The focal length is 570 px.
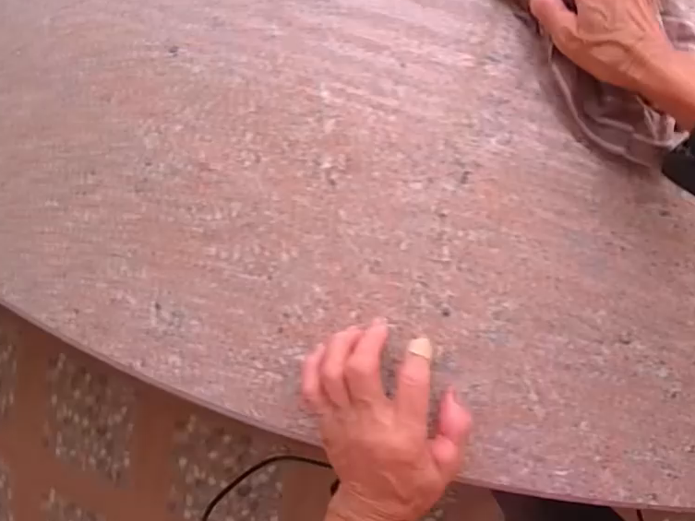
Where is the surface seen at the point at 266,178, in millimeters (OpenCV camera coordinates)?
(-58, -54, 389)

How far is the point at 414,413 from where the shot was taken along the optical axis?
0.34 meters

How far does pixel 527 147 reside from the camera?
37.1 cm

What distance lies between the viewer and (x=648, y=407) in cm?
36.2

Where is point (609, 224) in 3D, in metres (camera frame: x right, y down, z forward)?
(0.181, -0.024, 0.365)

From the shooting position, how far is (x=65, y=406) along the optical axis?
3.810 feet

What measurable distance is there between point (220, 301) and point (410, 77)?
20.4 centimetres

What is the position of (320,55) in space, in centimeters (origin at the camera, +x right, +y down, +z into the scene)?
(-2.5, -14.2, 38.6)

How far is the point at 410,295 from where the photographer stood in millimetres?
379

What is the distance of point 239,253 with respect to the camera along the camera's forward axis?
0.39 meters

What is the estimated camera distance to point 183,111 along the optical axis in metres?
0.40

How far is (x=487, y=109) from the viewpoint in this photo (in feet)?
1.23

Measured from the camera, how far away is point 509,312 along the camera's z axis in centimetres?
37.1
